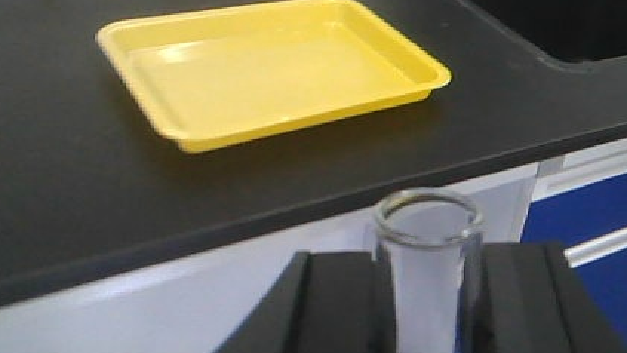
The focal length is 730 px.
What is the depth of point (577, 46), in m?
1.600
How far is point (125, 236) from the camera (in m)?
0.599
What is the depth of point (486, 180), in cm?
81.9
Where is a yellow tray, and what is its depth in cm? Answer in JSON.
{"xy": [237, 74], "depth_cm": 84.9}
